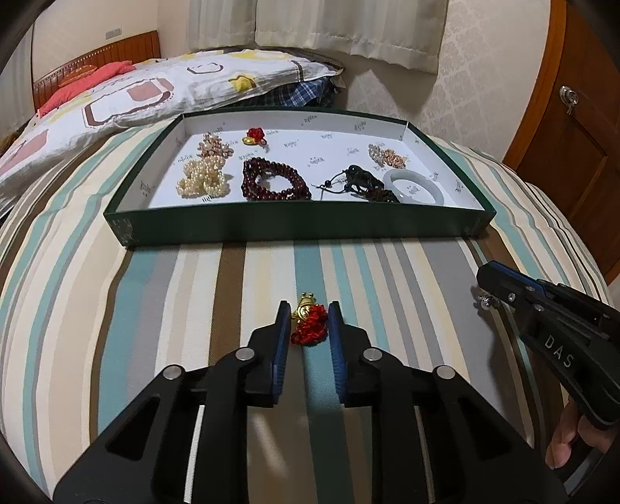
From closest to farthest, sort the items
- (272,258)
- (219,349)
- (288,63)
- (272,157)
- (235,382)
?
(235,382)
(219,349)
(272,258)
(272,157)
(288,63)

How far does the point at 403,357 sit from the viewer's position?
122 mm

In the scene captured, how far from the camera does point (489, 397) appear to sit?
0.101 m

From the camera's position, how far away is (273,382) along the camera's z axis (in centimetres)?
6.6

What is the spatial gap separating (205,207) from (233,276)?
0.047m

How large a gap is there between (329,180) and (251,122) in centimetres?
15.3

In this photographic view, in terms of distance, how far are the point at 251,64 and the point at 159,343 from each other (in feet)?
2.802

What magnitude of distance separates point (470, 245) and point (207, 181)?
250 millimetres

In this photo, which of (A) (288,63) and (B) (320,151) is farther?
(A) (288,63)

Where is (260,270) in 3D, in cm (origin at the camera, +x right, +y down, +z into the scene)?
(-3.2, 1.3, 15.1)

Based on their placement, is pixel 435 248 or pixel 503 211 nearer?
pixel 435 248

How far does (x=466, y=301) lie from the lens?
0.151m

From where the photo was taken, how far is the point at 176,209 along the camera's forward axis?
0.425ft

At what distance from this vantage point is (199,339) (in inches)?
4.58

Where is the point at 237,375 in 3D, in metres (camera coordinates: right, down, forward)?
(-0.023, 0.039, 0.065)

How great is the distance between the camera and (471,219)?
176mm

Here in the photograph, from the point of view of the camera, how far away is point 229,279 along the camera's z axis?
0.144m
